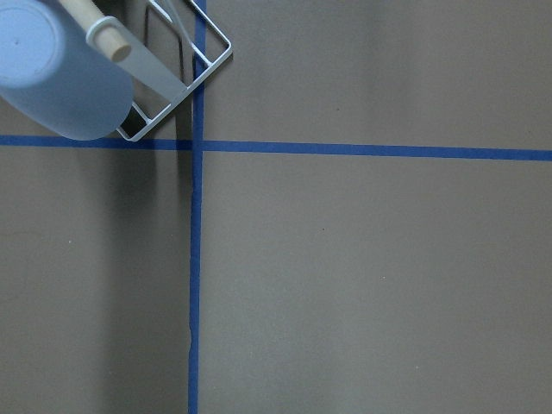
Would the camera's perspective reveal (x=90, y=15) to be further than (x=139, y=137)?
No

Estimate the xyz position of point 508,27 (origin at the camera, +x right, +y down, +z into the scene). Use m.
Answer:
(0.217, -0.167, 0.371)

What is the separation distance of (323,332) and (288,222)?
0.382 ft

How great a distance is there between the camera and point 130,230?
15.35 inches

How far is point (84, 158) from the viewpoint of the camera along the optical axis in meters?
0.384

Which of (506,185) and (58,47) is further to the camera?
(506,185)

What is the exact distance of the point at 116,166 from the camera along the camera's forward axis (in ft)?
1.262

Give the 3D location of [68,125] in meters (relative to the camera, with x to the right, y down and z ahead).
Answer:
(-0.147, -0.057, 0.281)

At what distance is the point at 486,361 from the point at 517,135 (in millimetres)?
226

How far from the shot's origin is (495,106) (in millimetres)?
378

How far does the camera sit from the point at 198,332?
39.9 centimetres

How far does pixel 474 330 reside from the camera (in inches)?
15.61

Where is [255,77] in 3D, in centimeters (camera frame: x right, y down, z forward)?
(-1.9, -12.2, 37.7)

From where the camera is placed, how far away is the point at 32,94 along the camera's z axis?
0.756 feet

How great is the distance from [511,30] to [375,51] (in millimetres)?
128

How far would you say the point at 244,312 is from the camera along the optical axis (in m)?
0.396

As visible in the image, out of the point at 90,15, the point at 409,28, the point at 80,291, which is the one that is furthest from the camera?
the point at 80,291

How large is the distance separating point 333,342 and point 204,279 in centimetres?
14.3

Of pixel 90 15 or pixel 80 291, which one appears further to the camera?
pixel 80 291

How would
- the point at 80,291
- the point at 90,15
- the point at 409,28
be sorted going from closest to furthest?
the point at 90,15, the point at 409,28, the point at 80,291

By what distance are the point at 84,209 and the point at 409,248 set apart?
319 millimetres

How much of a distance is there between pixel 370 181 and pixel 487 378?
0.233 m

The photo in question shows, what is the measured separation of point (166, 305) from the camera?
39.6 centimetres
